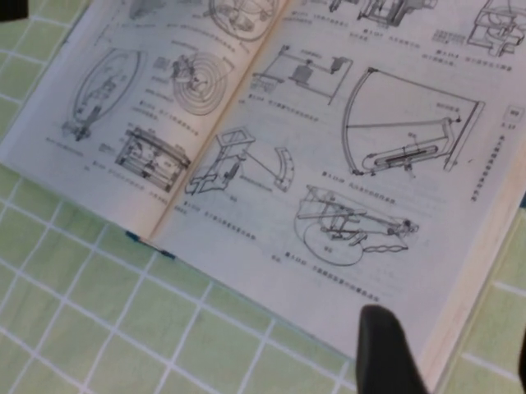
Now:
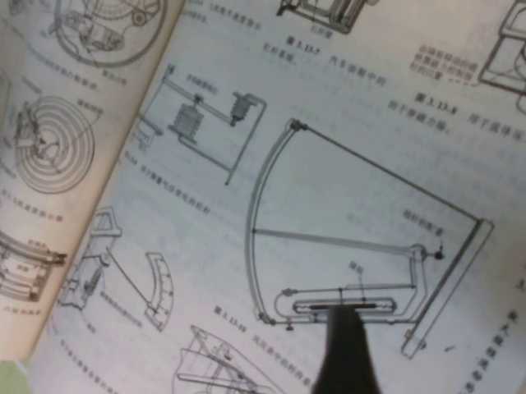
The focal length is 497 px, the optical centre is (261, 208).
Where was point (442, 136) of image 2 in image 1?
[452, 68]
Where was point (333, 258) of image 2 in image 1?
[398, 133]
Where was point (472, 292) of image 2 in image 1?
[478, 134]
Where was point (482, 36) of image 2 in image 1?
[466, 25]
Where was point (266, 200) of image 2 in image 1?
[353, 110]
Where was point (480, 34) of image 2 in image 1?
[465, 24]
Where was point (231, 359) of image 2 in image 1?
[334, 199]
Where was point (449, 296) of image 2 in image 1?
[466, 138]
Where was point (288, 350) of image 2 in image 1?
[373, 186]
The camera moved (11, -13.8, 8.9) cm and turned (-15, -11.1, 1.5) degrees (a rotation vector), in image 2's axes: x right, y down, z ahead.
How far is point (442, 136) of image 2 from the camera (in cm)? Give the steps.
Match in image 1: (452, 68)
Lens distortion: small
Corrected for the turn = (452, 68) rotated by (15, 11.1, -1.5) degrees = (602, -122)
Shift in y = -122 − 136 = -258 px
Pixels from centre = -122 − 208 = -330 px
Depth = (focal length × move down − pixels from centre × move ahead) / shift = (497 × (-13.8) − (-330) × 8.9) / (-258) = (-6858.6 − (-2937)) / (-258) = -3921.6 / (-258) = 15.2 cm
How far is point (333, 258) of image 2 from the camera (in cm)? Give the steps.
Match in image 1: (398, 133)
Lens distortion: small
Corrected for the turn = (398, 133) rotated by (15, 11.1, -1.5) degrees = (522, -28)
Shift in y = -28 − 258 = -286 px
Pixels from centre = -28 − 208 = -236 px
Depth = (focal length × move down − pixels from centre × move ahead) / shift = (497 × (-13.8) − (-236) × 8.9) / (-286) = (-6858.6 − (-2100.4)) / (-286) = -4758.2 / (-286) = 16.6 cm
